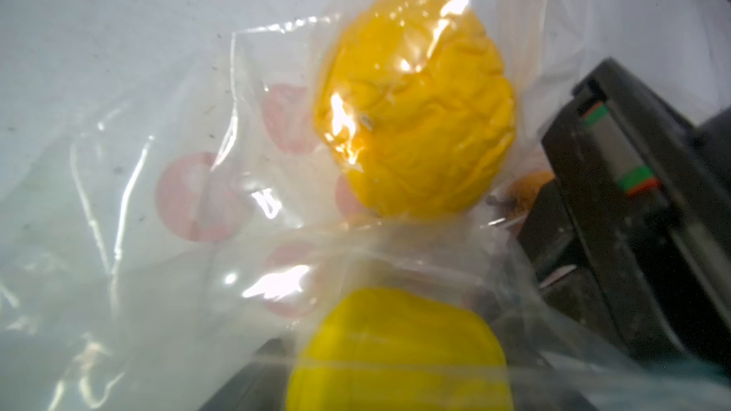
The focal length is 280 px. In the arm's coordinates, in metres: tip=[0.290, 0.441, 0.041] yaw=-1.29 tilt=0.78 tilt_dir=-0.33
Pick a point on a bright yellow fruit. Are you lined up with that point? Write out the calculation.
Bright yellow fruit: pixel (415, 101)
Spot straight below the gripper: (365, 333)
Offset right in the image ≈ -0.005 m, ignoring height (the point only appears right of the landing spot because of the viewpoint)
Offset up in the image ≈ 0.075 m
Image right, in the arm's axes = (cos(yaw), sin(yaw)) = (cos(-1.29), sin(-1.29)) = (0.277, -0.961)
Image up, in the arm's axes = (-sin(yaw), cos(yaw)) = (0.961, 0.277)
Move = offset right × image right + offset up × image up = -0.005 × (0.277, -0.961) + 0.075 × (0.961, 0.277) = (0.071, 0.026) m
Target = tip + move = (0.290, 0.441) + (0.071, 0.026) = (0.361, 0.467) m
Length of the move = √(0.071² + 0.026²) = 0.076 m
Lined up (within 0.02 m)? 0.076 ≥ 0.02, so no
